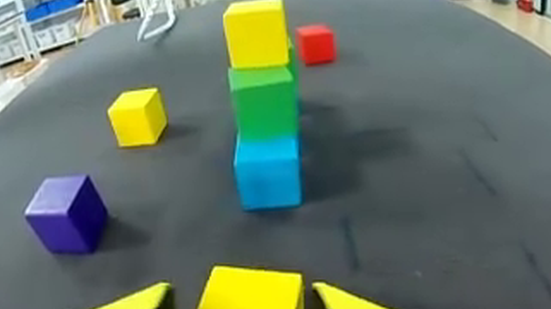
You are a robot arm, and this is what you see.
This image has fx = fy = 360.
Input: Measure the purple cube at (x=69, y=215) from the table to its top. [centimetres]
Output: 3.0 cm
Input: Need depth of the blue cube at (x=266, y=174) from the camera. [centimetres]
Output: 17.3 cm
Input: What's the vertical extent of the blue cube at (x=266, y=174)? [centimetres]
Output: 2.9 cm
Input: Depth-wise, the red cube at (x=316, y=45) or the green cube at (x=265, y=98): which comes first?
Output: the green cube
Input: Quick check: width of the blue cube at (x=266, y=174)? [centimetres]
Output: 3.0 cm
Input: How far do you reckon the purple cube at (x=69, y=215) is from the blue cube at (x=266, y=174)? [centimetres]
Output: 9.7 cm
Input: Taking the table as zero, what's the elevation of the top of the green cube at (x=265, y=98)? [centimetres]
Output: 5.9 cm
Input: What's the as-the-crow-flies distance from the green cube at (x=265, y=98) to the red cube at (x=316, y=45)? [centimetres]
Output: 18.2 cm
